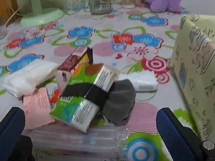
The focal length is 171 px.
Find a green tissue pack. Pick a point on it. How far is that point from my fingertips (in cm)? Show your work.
Where the fingertips would meet: at (92, 108), depth ≈ 12.9 cm
Green tissue pack: at (83, 93), depth ≈ 16.8 cm
Forward = object depth - fingertip depth = 16.8 - 12.9 = 3.9 cm
Right of the fingertips ≈ -0.8 cm
Down from the fingertips ≈ -0.5 cm
Total distance = sqrt(forward^2 + right^2 + down^2) = sqrt(3.9^2 + (-0.8)^2 + (-0.5)^2) = 4.0 cm
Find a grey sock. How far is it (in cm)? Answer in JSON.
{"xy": [118, 96], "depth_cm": 18.7}
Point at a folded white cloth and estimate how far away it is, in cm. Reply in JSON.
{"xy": [29, 78], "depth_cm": 24.9}
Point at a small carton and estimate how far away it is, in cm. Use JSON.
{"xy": [73, 66], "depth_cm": 22.4}
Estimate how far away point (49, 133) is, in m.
0.172
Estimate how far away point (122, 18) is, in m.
0.522
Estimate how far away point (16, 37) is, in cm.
49.6
